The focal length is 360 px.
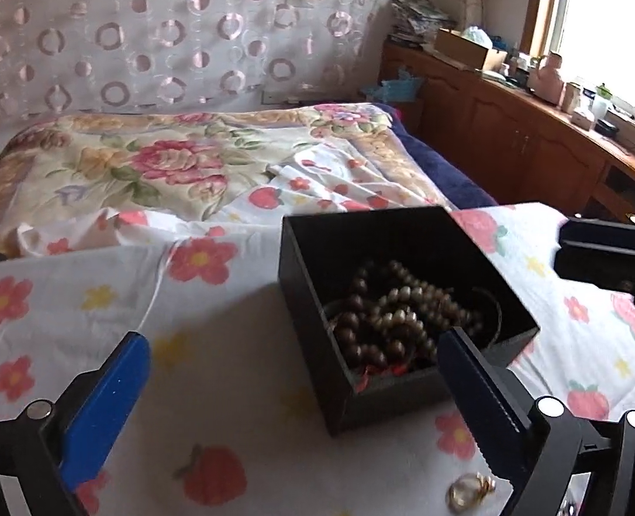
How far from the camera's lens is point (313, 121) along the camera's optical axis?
3.968 feet

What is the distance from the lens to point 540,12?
1.304 meters

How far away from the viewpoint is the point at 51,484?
0.041 m

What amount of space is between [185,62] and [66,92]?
2.203 feet

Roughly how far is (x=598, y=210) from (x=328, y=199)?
1044 mm

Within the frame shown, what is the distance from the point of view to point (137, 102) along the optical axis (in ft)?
5.317

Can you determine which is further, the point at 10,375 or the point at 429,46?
the point at 429,46

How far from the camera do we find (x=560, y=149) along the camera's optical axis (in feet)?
3.715

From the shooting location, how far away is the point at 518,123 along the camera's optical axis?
1291 mm

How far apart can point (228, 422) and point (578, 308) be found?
32.4 centimetres

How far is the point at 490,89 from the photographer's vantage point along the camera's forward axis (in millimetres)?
1371

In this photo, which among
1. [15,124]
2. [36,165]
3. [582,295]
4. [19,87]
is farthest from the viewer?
[15,124]

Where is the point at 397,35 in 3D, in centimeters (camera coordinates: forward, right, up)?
(188.4, 52.1, 135.6)

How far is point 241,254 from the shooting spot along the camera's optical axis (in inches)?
11.06

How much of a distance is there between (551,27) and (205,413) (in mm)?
2235

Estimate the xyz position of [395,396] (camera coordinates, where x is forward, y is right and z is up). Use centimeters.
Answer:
(16.2, 3.8, -6.7)

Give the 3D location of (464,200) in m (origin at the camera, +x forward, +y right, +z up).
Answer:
(0.966, 0.424, 0.159)

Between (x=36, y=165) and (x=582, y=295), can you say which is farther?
(x=36, y=165)

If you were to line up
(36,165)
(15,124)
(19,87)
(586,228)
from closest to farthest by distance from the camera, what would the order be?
(586,228)
(36,165)
(19,87)
(15,124)

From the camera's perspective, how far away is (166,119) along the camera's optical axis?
1111 millimetres

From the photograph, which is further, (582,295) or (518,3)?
(518,3)

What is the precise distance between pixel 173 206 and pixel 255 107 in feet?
4.606

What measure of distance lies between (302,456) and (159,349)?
4.25 inches
